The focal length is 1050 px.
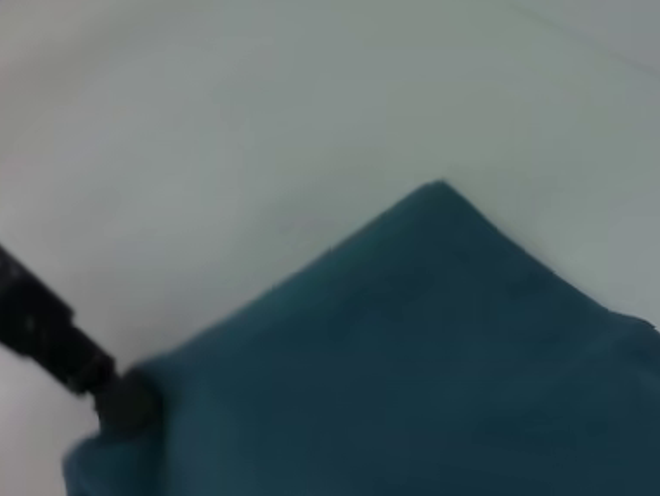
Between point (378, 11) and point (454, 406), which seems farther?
point (378, 11)

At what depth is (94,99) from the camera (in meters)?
0.642

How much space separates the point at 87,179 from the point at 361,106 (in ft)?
0.515

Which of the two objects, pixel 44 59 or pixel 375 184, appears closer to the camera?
pixel 375 184

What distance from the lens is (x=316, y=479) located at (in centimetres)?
43.0

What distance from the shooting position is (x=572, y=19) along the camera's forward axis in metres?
0.613

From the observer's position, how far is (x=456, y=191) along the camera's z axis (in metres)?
0.530

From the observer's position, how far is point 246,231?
53.9 cm

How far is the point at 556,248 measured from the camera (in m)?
0.492

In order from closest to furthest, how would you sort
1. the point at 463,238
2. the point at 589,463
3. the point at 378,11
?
the point at 589,463, the point at 463,238, the point at 378,11

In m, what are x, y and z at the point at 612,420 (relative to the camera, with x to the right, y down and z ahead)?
(0.114, 0.070, 0.423)

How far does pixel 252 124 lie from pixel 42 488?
0.769ft

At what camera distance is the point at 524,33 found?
612 mm

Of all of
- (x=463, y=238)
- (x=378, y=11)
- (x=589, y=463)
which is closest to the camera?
(x=589, y=463)

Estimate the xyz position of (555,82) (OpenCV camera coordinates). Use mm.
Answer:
(126, -92, 575)

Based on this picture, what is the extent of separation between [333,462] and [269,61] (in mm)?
289

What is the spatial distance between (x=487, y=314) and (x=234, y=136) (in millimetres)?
199

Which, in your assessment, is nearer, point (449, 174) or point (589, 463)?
point (589, 463)

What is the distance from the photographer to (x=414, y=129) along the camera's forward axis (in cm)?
57.0

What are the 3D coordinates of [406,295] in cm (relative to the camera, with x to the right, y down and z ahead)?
(3.5, 2.2, 48.8)

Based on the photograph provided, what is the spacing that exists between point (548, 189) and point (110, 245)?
22.6cm

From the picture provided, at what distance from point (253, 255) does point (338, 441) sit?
0.403ft

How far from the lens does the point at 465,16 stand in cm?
63.3
